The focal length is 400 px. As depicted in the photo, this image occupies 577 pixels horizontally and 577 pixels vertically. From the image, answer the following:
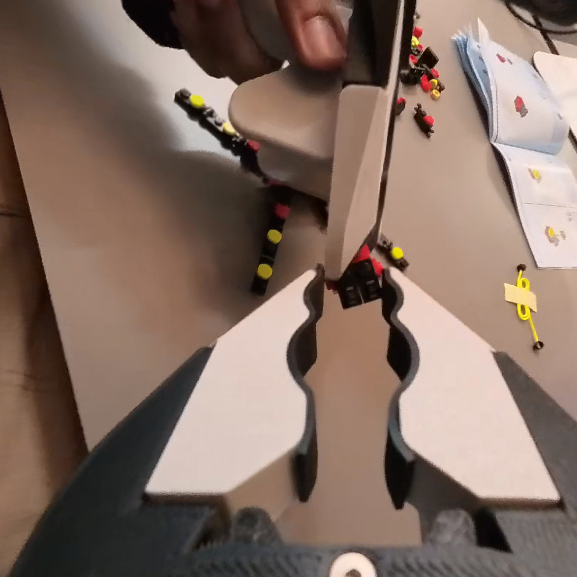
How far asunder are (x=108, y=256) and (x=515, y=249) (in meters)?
0.30

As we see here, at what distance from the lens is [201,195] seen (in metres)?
0.24

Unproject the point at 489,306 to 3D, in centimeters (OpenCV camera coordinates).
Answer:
(15.3, 1.4, 27.7)

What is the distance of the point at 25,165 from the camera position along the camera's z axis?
0.699 ft

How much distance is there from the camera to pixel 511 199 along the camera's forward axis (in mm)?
335

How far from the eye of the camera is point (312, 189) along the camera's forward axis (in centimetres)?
17.7

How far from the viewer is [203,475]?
6.8 centimetres

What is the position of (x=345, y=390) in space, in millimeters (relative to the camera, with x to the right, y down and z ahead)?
(34, 58, 217)

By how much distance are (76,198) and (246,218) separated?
8.1 centimetres

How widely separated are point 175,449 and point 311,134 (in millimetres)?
112

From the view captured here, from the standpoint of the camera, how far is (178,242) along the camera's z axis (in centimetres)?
22.2

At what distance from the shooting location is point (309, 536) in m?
0.18

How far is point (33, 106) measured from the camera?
22.7 centimetres

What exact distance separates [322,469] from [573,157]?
0.44 m
